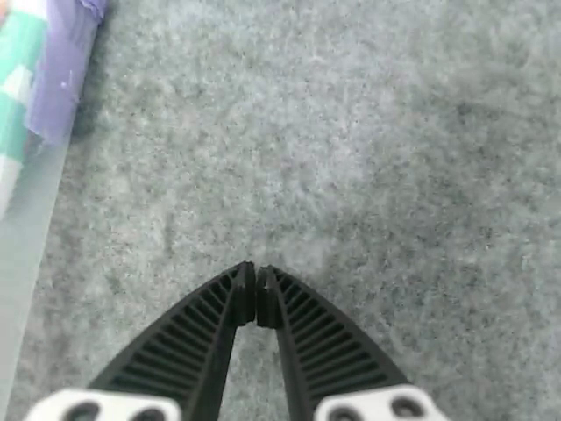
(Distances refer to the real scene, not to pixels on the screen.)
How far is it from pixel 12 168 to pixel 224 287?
0.083 meters

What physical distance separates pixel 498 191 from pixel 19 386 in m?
0.176

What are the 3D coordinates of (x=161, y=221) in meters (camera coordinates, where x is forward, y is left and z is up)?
(0.139, 0.045, -0.004)

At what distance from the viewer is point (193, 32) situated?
153 mm

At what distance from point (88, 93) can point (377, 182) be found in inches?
4.40

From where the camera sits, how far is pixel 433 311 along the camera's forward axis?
13.4 centimetres

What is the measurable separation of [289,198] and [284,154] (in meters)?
0.017

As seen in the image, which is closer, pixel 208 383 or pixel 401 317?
pixel 208 383

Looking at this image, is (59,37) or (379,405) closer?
(379,405)

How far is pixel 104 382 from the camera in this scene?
0.080 metres

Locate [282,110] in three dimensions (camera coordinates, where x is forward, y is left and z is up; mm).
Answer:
(148, 2, 38)

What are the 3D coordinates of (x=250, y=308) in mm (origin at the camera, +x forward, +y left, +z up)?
(120, 12, -30)

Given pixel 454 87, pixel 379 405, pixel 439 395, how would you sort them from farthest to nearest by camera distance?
pixel 454 87
pixel 439 395
pixel 379 405

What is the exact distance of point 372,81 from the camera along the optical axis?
0.150 meters

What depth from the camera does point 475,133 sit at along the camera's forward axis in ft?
0.480

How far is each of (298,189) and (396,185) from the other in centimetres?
3.5

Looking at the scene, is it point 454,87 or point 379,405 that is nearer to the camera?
point 379,405

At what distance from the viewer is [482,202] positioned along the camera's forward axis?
14.1 cm

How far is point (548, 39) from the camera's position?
154 millimetres

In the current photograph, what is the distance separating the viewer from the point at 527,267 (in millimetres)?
137

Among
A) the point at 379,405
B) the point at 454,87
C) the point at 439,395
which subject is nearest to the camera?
the point at 379,405

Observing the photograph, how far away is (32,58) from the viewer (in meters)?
0.132
